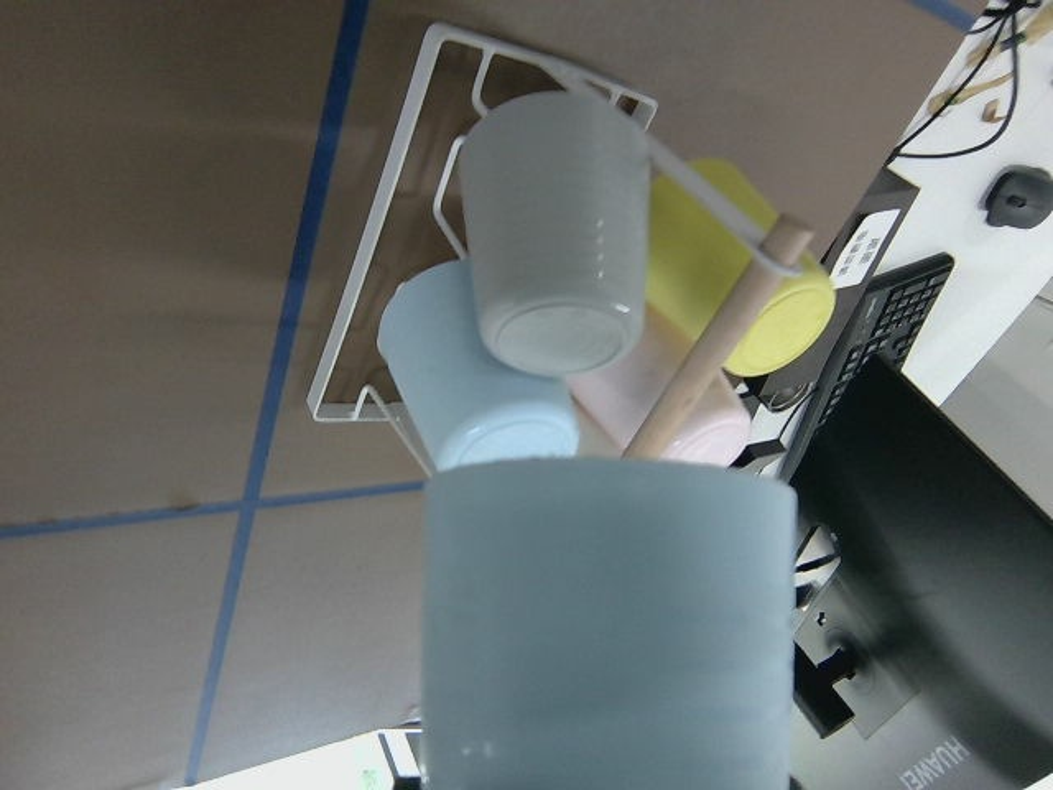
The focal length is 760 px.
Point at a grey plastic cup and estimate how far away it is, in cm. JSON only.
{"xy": [550, 214], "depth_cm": 26.1}
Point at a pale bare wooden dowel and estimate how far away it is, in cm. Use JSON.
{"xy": [708, 354], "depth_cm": 28.4}
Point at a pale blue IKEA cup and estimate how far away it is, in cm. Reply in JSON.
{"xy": [611, 627], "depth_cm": 10.2}
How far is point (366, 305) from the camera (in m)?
0.416
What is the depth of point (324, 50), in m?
0.317
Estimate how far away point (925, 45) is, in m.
0.480
